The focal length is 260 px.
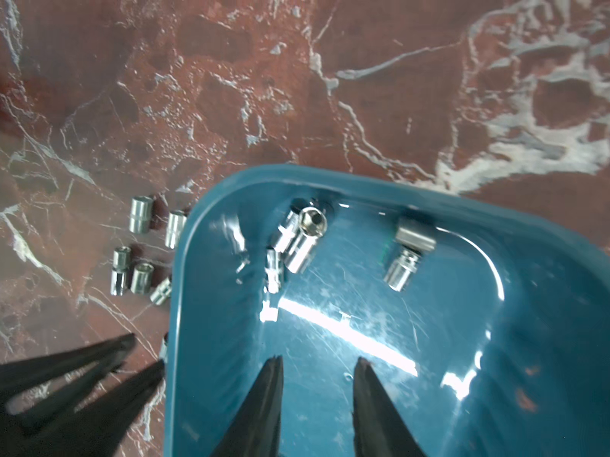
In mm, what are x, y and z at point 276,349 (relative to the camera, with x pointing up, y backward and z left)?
(-79, -182, 20)

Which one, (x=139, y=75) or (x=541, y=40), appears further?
(x=139, y=75)

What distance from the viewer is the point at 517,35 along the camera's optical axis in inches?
4.38

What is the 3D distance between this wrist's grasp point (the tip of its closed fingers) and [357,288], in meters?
0.07

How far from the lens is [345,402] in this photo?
0.17m

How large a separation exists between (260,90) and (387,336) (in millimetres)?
158

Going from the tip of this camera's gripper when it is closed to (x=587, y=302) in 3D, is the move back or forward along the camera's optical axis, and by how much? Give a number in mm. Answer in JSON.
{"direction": "back", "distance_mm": 18}

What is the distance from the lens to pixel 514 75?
0.375 ft

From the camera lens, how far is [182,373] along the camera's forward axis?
0.423 feet

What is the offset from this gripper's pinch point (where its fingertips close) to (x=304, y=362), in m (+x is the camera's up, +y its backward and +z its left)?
(-0.036, -0.081, 0.004)

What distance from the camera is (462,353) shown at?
0.14 m

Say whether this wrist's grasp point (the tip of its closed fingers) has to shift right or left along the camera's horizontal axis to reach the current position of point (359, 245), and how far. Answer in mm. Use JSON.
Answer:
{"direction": "right", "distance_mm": 28}

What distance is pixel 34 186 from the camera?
233mm

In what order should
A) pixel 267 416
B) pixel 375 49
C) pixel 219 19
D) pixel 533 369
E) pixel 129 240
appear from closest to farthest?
pixel 267 416 → pixel 533 369 → pixel 375 49 → pixel 219 19 → pixel 129 240

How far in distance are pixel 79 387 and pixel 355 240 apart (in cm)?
19.1

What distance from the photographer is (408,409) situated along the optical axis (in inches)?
6.28

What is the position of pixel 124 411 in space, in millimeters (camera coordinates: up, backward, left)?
(-94, -146, 99)

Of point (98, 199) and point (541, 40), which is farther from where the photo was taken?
point (98, 199)

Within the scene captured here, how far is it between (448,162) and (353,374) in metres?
0.13

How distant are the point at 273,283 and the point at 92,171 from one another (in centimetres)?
17.2

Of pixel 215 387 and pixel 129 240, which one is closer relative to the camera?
pixel 215 387

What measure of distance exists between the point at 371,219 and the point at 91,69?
222 mm

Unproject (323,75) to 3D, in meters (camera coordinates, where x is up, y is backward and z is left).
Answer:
(0.079, -0.141, -0.010)

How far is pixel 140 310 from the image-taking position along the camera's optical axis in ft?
0.73

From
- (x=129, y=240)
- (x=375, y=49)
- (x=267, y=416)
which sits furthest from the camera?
(x=129, y=240)

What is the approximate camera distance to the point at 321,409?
0.18m

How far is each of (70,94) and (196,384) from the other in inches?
8.61
